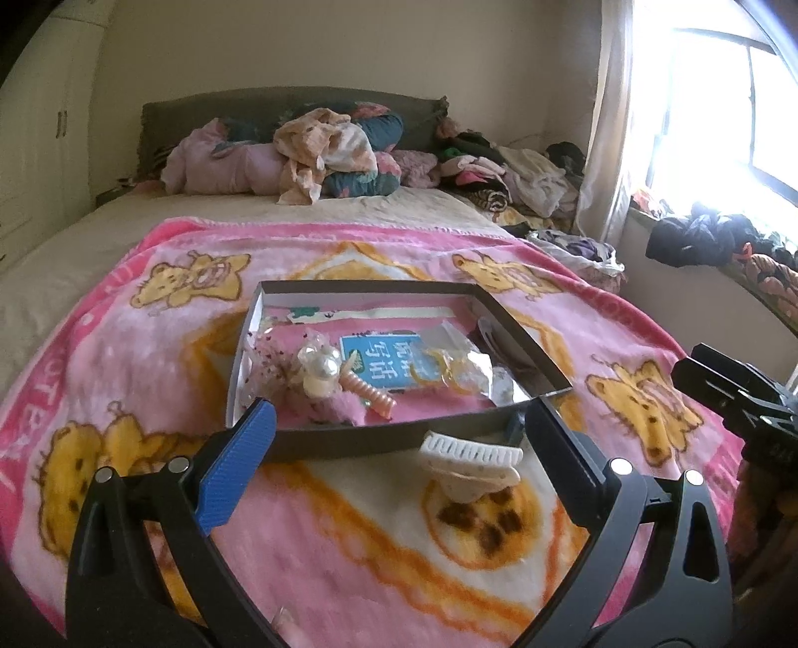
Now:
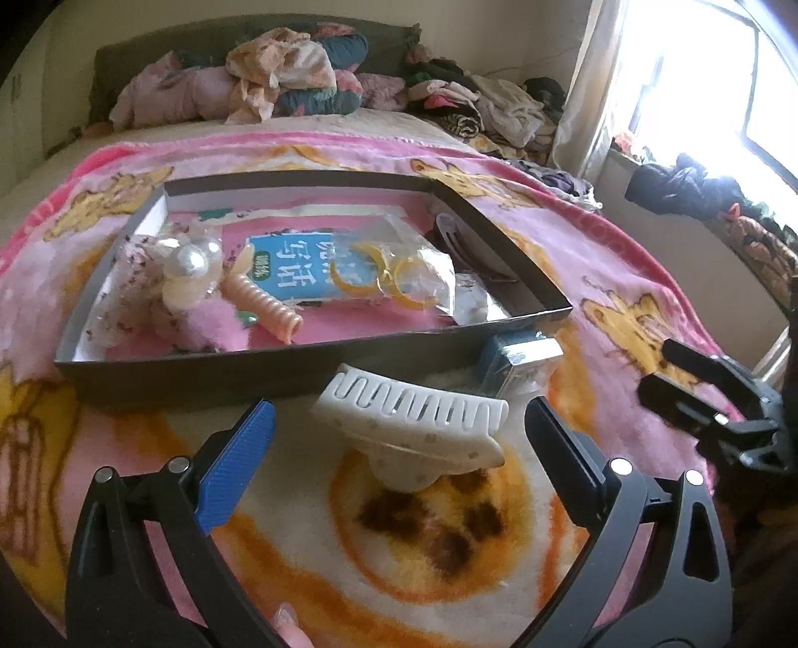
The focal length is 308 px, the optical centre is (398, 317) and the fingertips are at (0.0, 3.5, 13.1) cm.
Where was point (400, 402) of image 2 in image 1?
[463, 451]
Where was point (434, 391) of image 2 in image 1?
[482, 445]
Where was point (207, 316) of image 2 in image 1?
[344, 403]
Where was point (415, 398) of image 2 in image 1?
[471, 449]
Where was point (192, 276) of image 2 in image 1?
[331, 377]
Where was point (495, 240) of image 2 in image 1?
[520, 337]
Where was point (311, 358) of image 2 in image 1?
[411, 429]
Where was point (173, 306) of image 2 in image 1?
[312, 394]
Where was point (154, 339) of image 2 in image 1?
[291, 413]
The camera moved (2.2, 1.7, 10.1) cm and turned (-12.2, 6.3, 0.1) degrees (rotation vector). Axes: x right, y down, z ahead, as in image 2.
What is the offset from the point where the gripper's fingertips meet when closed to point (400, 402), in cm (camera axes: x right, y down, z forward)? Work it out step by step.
Match in image 1: (463, 451)
Lens distortion: too large to triangulate
Estimated depth: about 11.1 cm
Right of the camera = (x - centre x) * depth / focal length = (400 - 398) * 11.1 / 308 = 0.1 cm
Down from the camera = (y - centre y) * depth / focal length = (402 - 317) * 11.1 / 308 = 3.1 cm
Offset = (right, down, depth) - fingertips = (0.1, 3.1, 11.1) - (0.0, 3.5, 13.1) = (0.1, -0.4, -2.0) cm
If I closed now, would that point be between the fingertips? yes
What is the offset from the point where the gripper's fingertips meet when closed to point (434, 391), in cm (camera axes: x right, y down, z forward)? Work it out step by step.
Match in image 1: (482, 445)
Lens distortion: too large to triangulate
Estimated depth: about 11.5 cm
Right of the camera = (x - centre x) * depth / focal length = (434 - 398) * 11.5 / 308 = 1.3 cm
Down from the camera = (y - centre y) * depth / focal length = (391 - 317) * 11.5 / 308 = 2.8 cm
Offset = (right, down, depth) - fingertips = (1.3, 2.8, 11.5) - (0.0, 3.5, 13.1) = (1.3, -0.7, -1.6) cm
If I closed now, would that point be between the fingertips? maybe
